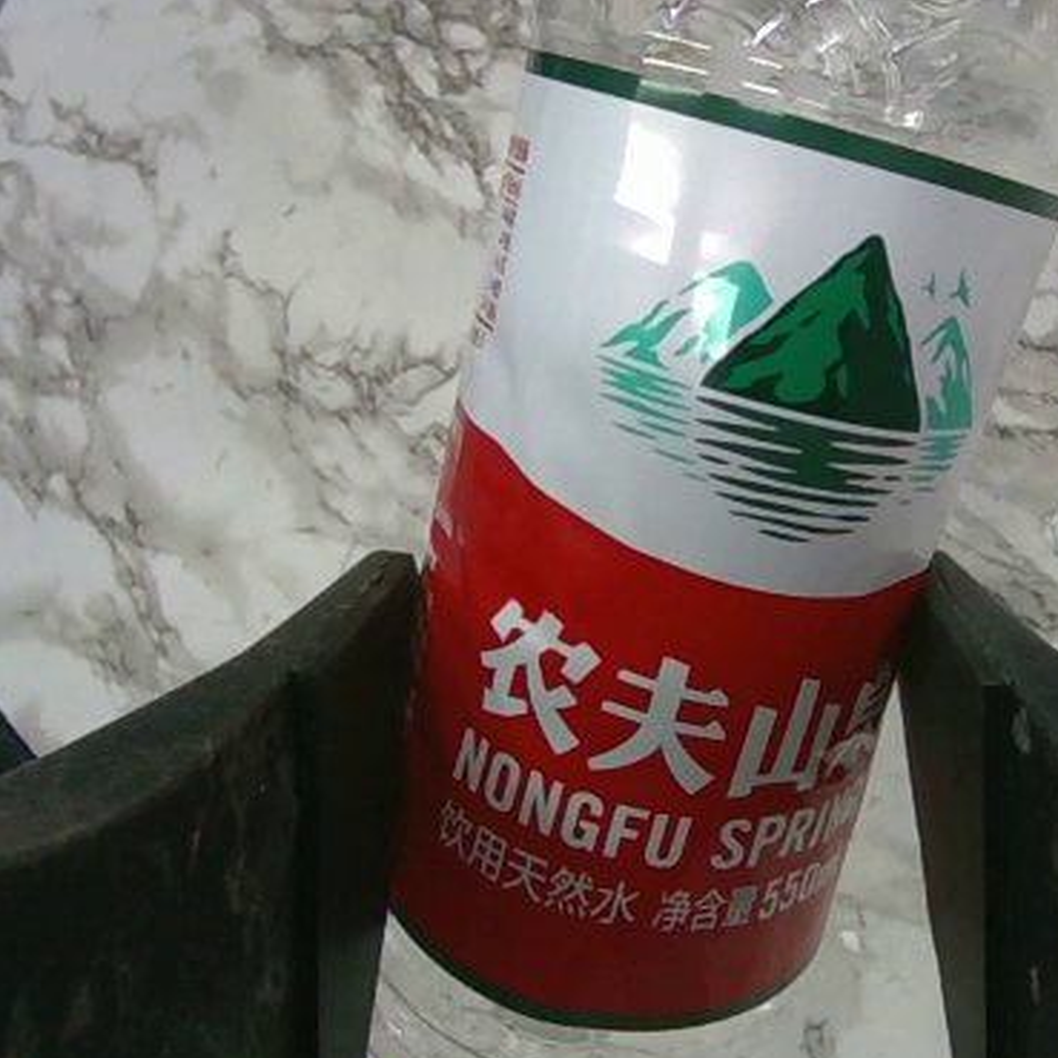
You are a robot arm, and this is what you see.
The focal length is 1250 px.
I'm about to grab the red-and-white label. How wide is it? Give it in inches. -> About 2 inches.
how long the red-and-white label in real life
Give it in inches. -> About 3 inches.
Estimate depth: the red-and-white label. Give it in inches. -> About 4 inches.
